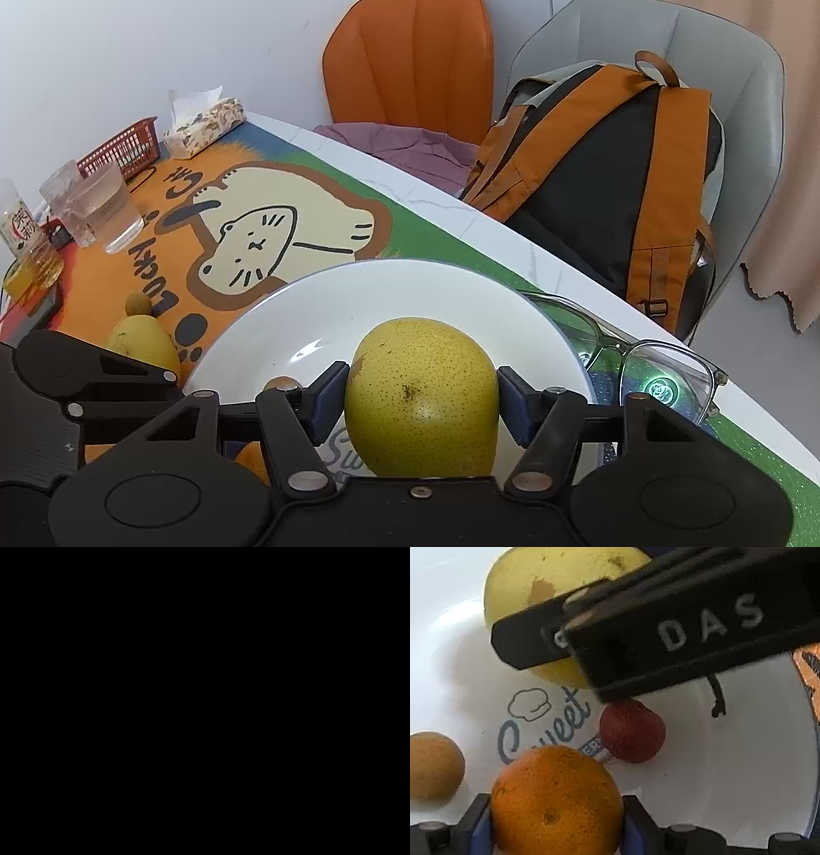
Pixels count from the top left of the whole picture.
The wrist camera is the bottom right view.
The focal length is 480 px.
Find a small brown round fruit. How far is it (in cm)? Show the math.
Location: (426, 766)
Edges: (422, 802), (427, 731)
Apparent size = √((427 − 422)² + (802 − 731)²) = 71 px
True size ≈ 2.5 cm
Distance from the camera = focal length × true size / apparent size = 480 × 2.5 / 71 = 16.9 cm
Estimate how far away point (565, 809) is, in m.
0.137
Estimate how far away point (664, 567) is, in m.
0.103
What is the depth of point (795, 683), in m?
0.183
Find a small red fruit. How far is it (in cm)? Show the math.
Location: (633, 731)
Edges: (599, 732), (666, 732)
Apparent size = 666 − 599 = 67 px
True size ≈ 2.6 cm
Distance from the camera = focal length × true size / apparent size = 480 × 2.6 / 67 = 18.6 cm
